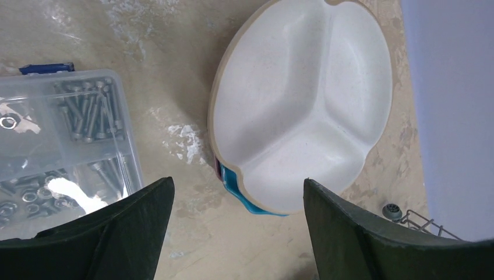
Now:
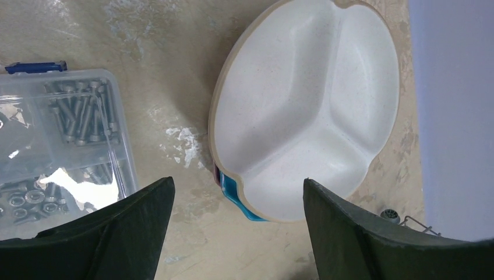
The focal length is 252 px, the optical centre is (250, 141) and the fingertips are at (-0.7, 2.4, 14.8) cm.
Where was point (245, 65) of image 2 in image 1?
[241, 62]
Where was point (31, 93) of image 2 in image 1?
[42, 92]
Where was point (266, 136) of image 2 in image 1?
[264, 130]
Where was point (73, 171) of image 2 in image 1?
[81, 167]
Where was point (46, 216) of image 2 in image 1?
[57, 211]
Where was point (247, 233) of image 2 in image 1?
[250, 228]
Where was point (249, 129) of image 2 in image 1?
[247, 123]
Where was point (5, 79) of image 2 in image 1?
[19, 79]
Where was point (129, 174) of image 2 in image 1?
[134, 170]
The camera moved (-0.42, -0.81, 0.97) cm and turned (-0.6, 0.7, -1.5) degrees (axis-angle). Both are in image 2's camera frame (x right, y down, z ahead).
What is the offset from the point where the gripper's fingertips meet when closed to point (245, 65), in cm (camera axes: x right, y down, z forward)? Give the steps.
In image 1: (241, 62)
Lens distortion: small
Without the rotation = (241, 62) rotated by (0.6, -0.7, 1.5) degrees = (240, 59)
Shift in y = 59 − 65 = -6 px, too small to triangulate
Depth ≈ 19.1 cm
Right of the camera = (x − centre x) × depth / focal length = (245 − 250) × 19.1 / 252 = -0.4 cm
Down from the camera = (y − centre y) × depth / focal length = (65 − 141) × 19.1 / 252 = -5.8 cm
From the fingertips = (right, down, depth) − fingertips = (-0.4, -5.8, 19.1) − (-0.7, 2.4, 14.8) = (0.3, -8.2, 4.3) cm
Would closing now pinch that exact spot? no
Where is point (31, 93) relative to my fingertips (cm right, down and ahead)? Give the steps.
In image 1: (42, 92)
Lens distortion: small
Without the rotation = (42, 92) rotated by (0.6, -0.7, 1.5) degrees = (38, 83)
Shift in y = 83 − 93 = -10 px
Pixels from centre = 83 − 141 = -58 px
Depth = (focal length × move down − pixels from centre × move ahead) / shift = (252 × (-0.81) − (-58) × 0.97) / (-10) = (-204.12 − (-56.26)) / (-10) = -147.86 / (-10) = 14.8 cm
Right of the camera ≈ -13.1 cm
Down from the camera ≈ -2.8 cm
From the fingertips = (right, down, depth) − fingertips = (-13.1, -2.8, 14.8) − (-0.7, 2.4, 14.8) = (-12.4, -5.2, 0.0) cm
Would closing now pinch that exact spot? no
